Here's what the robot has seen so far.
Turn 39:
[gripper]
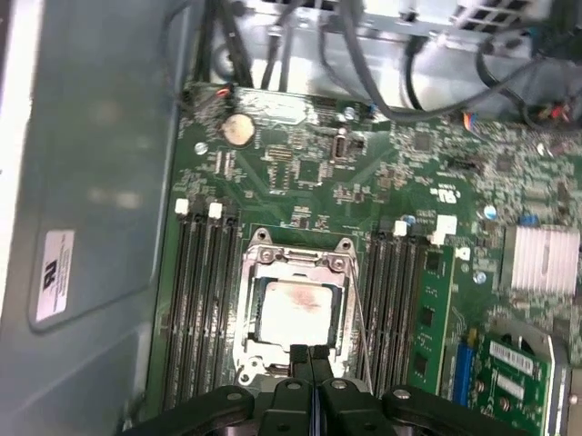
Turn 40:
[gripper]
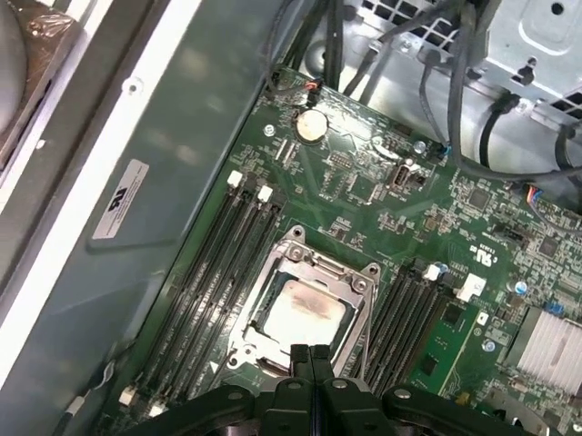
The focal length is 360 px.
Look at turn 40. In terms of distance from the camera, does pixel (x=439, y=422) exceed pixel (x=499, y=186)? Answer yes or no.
No

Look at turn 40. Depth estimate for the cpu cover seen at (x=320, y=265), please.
It's 23.1 cm away.

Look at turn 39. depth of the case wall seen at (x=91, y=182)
Close to 14.0 cm.

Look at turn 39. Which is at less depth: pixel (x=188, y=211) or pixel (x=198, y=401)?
I'd say pixel (x=198, y=401).

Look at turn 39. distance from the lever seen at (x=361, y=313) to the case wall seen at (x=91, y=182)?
Just about 17.4 cm.

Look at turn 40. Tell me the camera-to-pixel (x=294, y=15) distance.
Estimated at 23.2 cm.

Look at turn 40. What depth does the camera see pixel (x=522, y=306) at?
That's 24.1 cm.

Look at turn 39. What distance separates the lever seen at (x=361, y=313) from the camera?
The depth is 23.5 cm.

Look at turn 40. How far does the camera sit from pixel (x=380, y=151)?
Roughly 24.0 cm.

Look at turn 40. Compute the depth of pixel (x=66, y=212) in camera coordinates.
Somewhere near 8.6 cm.

